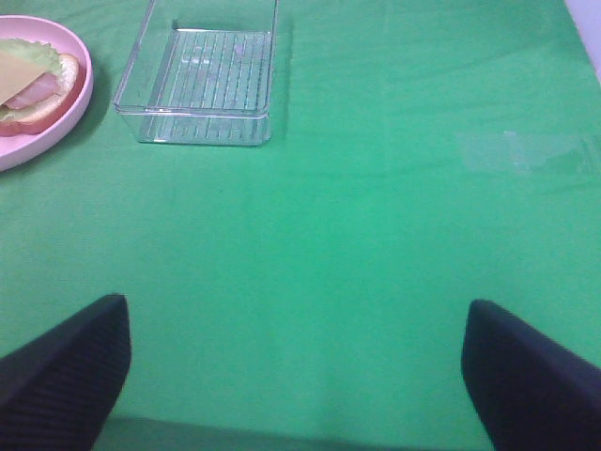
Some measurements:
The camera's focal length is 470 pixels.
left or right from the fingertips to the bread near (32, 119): Left
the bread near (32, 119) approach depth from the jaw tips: 322 mm
